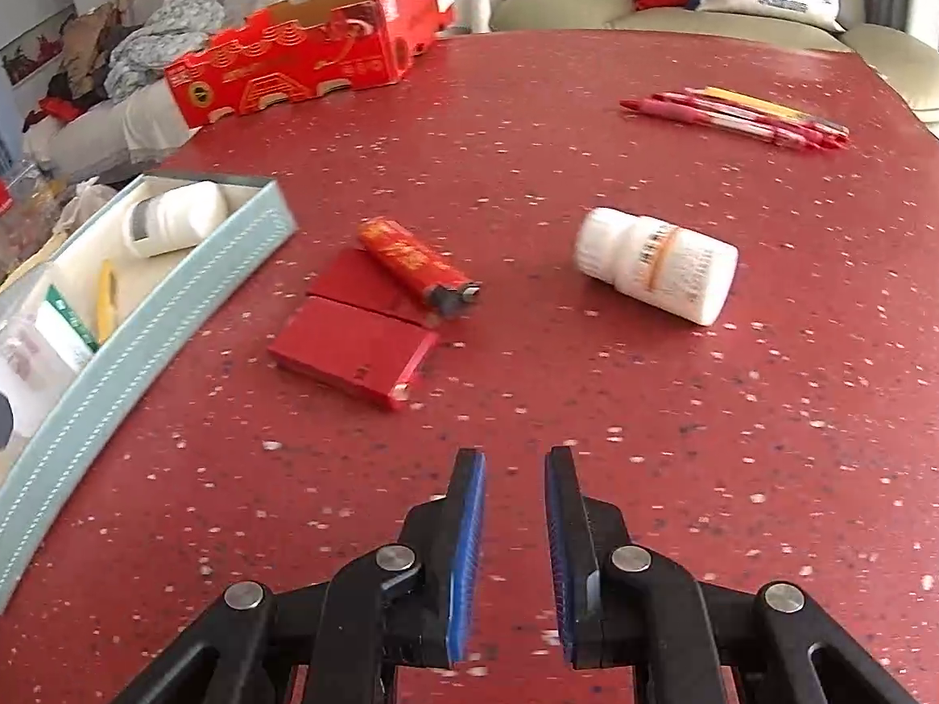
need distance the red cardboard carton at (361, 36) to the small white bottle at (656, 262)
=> 38.0 centimeters
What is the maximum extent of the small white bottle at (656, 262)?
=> 6.2 centimeters
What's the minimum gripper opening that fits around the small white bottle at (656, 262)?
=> 3.1 centimeters
